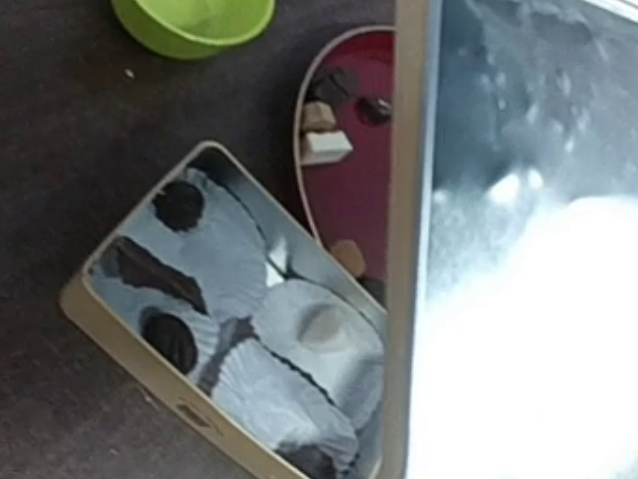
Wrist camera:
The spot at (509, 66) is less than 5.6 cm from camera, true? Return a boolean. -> false
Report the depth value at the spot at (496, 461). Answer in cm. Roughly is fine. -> 11 cm, roughly.
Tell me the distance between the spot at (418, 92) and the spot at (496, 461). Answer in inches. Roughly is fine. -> They're about 3 in apart.
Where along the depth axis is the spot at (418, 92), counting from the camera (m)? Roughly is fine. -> Estimated at 0.08 m.
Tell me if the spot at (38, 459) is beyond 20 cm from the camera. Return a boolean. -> true
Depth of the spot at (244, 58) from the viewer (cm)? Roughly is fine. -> It's 44 cm away.
